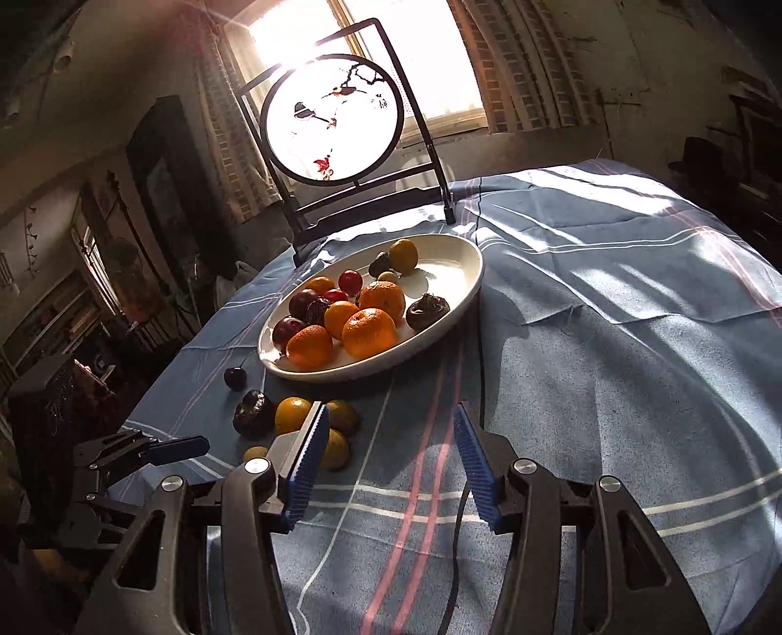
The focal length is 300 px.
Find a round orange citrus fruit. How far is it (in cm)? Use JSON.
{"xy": [337, 314], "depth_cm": 27.3}
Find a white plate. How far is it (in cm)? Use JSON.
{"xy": [449, 269], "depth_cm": 32.9}
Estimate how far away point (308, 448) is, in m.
0.091
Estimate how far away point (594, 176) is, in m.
0.488
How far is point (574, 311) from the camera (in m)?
0.198
